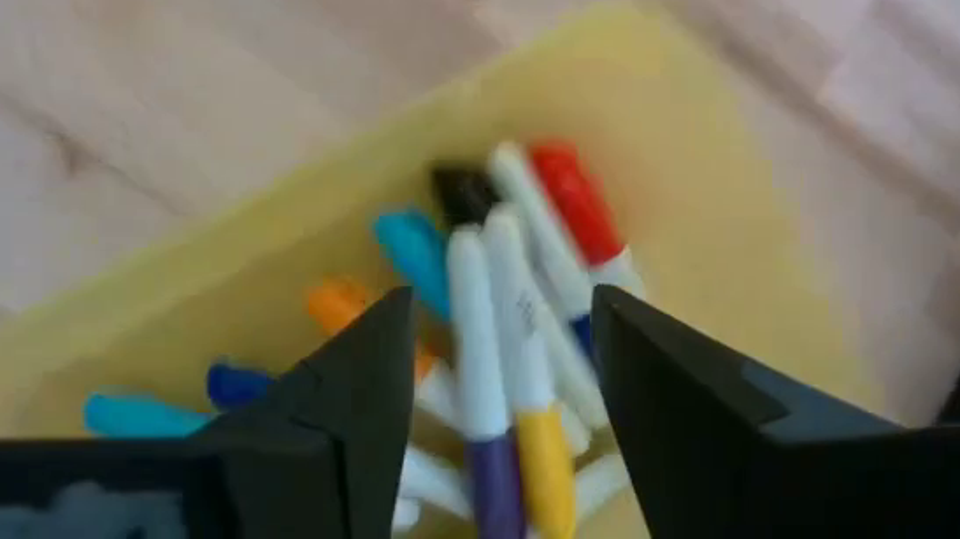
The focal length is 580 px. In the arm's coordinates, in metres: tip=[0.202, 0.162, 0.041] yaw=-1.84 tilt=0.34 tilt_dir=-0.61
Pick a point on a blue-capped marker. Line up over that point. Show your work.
Blue-capped marker: pixel (411, 239)
Going straight down, the gripper lands at: (484, 290)
Gap right in the picture ~ -0.018 m
Gap up in the picture ~ 0.012 m
Picture right, in the arm's axes = (cos(yaw), sin(yaw)) = (cos(-1.84), sin(-1.84)) = (-0.266, -0.964)
Picture up, in the arm's axes = (-sin(yaw), cos(yaw)) = (0.964, -0.266)
Move = gap right * picture right + gap up * picture up = -0.018 * (-0.266, -0.964) + 0.012 * (0.964, -0.266) = (0.016, 0.014) m
Target = tip + move = (0.202, 0.162) + (0.016, 0.014) = (0.218, 0.176) m
Length of the move = sqrt(0.016**2 + 0.014**2) = 0.021 m
Lined up before the move (within 0.02 m)? 0.021 >= 0.02, so no
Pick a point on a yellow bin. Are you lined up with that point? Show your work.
Yellow bin: pixel (613, 85)
Going straight down, the gripper lands at: (484, 290)
Gap right in the picture ~ 0.044 m
Gap up in the picture ~ 0.057 m
Picture right, in the arm's axes = (cos(yaw), sin(yaw)) = (cos(-1.84), sin(-1.84)) = (-0.266, -0.964)
Picture up, in the arm's axes = (-sin(yaw), cos(yaw)) = (0.964, -0.266)
Move = gap right * picture right + gap up * picture up = 0.044 * (-0.266, -0.964) + 0.057 * (0.964, -0.266) = (0.043, -0.058) m
Target = tip + move = (0.202, 0.162) + (0.043, -0.058) = (0.245, 0.104) m
Length of the move = sqrt(0.043**2 + (-0.058)**2) = 0.072 m
Lined up (within 0.02 m)? 0.072 >= 0.02, so no
